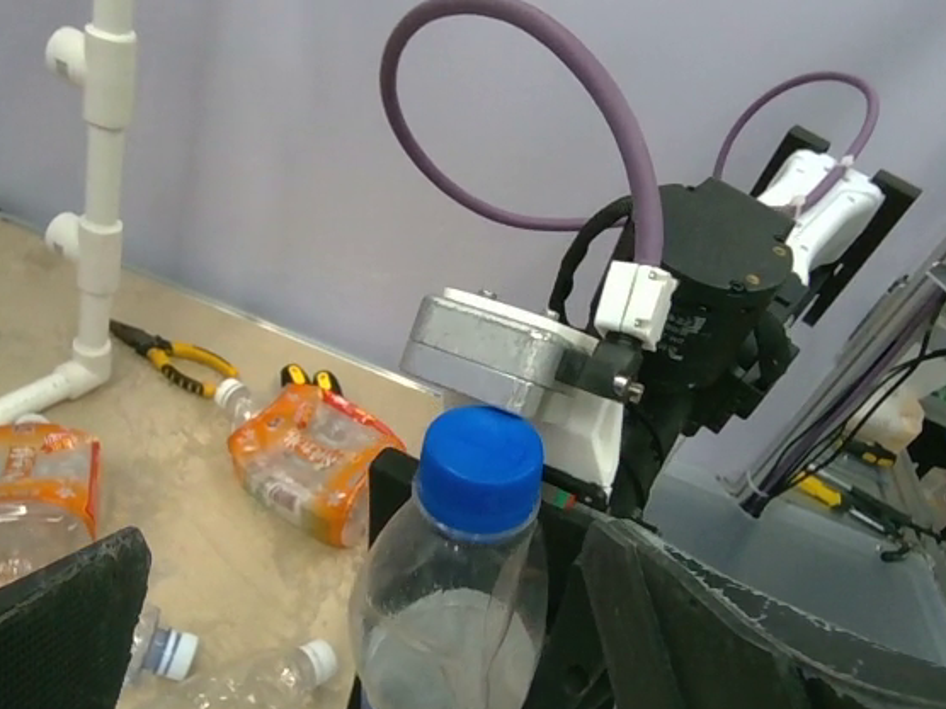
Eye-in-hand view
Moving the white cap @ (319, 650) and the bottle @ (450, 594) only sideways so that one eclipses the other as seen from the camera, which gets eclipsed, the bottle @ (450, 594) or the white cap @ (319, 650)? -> The white cap.
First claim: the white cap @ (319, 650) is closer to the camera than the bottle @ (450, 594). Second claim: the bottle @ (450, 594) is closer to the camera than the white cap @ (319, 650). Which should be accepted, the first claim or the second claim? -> The second claim.
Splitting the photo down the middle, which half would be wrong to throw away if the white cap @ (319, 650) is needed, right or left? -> Left.
